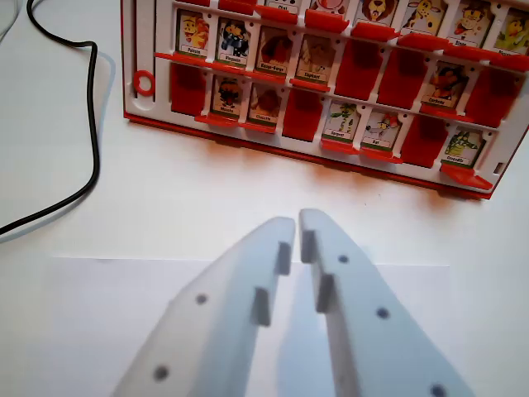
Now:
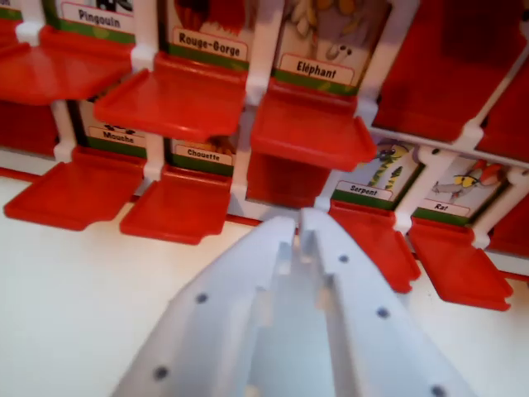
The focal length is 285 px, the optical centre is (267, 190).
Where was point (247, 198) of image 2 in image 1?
[282, 136]
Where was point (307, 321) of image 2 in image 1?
[311, 204]
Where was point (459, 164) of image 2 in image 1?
[377, 116]
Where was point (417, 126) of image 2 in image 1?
[351, 94]
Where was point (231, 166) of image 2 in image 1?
[275, 123]
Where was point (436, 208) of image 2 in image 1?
[373, 142]
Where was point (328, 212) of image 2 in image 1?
[320, 142]
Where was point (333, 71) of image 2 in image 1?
[318, 75]
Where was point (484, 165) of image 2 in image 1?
[389, 116]
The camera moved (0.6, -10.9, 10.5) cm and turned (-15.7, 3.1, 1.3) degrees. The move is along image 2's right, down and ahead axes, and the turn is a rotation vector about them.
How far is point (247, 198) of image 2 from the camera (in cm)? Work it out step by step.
Match in image 1: (282, 136)
Lens distortion: small
Corrected for the turn = (282, 136) rotated by (15.7, -3.1, -1.3) degrees = (265, 48)
Disparity in y = 48 - 198 = -150 px
Pixels from centre = 48 - 190 = -142 px
Depth = (focal length * move down - pixels from centre * move ahead) / disparity = (285 * (-10.9) - (-142) * 10.5) / (-150) = (-3106.5 - (-1491)) / (-150) = -1615.5 / (-150) = 10.8 cm
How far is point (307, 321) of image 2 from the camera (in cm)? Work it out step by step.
Match in image 1: (311, 204)
Lens distortion: small
Corrected for the turn = (311, 204) rotated by (15.7, -3.1, -1.3) degrees = (296, 124)
Disparity in y = 124 - 321 = -197 px
Pixels from centre = 124 - 190 = -66 px
Depth = (focal length * move down - pixels from centre * move ahead) / disparity = (285 * (-10.9) - (-66) * 10.5) / (-197) = (-3106.5 - (-693)) / (-197) = -2413.5 / (-197) = 12.3 cm
